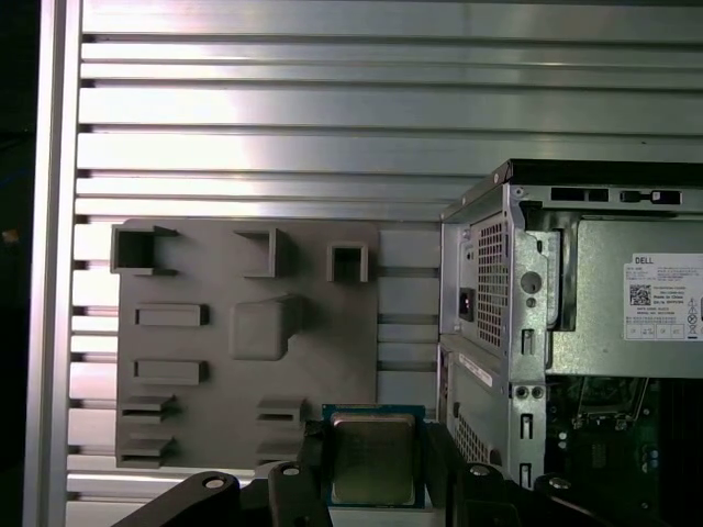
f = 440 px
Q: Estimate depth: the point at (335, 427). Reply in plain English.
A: Around 15.1 centimeters.
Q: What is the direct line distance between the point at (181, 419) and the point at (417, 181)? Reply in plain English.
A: Roughly 28.4 centimeters.
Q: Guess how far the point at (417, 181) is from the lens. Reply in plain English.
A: 37.1 centimeters or so.
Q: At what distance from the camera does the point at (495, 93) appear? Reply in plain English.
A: Maybe 37.2 centimeters.
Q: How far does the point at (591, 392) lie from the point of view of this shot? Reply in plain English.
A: The camera is 34.8 centimeters from the point at (591, 392).
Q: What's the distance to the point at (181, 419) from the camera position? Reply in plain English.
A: Estimated at 36.3 centimeters.
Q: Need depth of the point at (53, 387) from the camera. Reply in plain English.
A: Looks like 37.3 centimeters.
